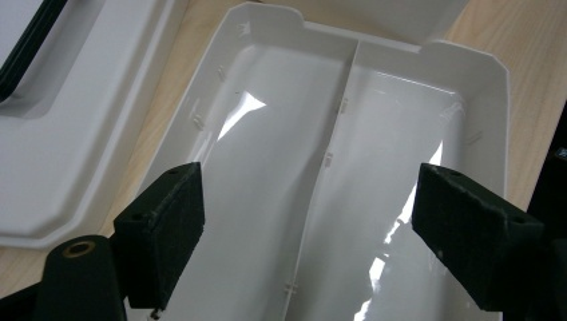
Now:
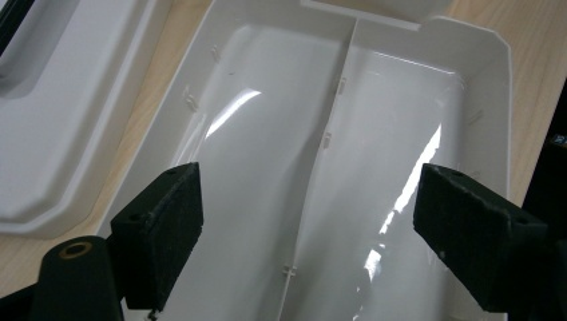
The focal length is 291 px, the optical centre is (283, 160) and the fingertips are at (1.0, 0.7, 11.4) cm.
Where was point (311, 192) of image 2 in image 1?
[313, 207]
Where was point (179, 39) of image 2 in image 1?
[187, 59]
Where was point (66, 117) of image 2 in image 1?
[79, 136]
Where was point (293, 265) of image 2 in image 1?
[294, 283]
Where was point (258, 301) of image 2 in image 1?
[259, 317]
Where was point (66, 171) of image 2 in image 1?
[79, 189]
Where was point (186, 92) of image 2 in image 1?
[193, 112]
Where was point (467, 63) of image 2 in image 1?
[467, 84]
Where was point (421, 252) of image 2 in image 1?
[423, 259]
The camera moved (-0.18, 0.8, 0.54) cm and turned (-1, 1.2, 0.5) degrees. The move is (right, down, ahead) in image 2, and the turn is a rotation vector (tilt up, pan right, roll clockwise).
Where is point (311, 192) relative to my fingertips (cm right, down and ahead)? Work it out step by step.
Match in image 1: (313, 207)
Lens distortion: small, but there's too little parallax to triangulate reliably
Estimated depth ~ 16.8 cm
Right of the camera = (x - centre x) * depth / focal length = (311 - 283) * 16.8 / 291 = 1.6 cm
Down from the camera = (y - centre y) * depth / focal length = (192 - 160) * 16.8 / 291 = 1.8 cm
From the fingertips = (right, down, depth) - fingertips = (1.6, 1.8, 16.8) - (1.0, 0.7, 11.4) = (0.6, 1.1, 5.4) cm
Is that point where the fingertips would close? no
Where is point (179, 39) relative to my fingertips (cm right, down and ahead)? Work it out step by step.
Match in image 1: (187, 59)
Lens distortion: small, but there's too little parallax to triangulate reliably
Estimated depth ~ 20.3 cm
Right of the camera = (x - centre x) * depth / focal length = (179 - 283) * 20.3 / 291 = -7.3 cm
Down from the camera = (y - centre y) * depth / focal length = (39 - 160) * 20.3 / 291 = -8.4 cm
From the fingertips = (right, down, depth) - fingertips = (-7.3, -8.4, 20.3) - (1.0, 0.7, 11.4) = (-8.3, -9.1, 8.9) cm
Is that point where the fingertips would close? no
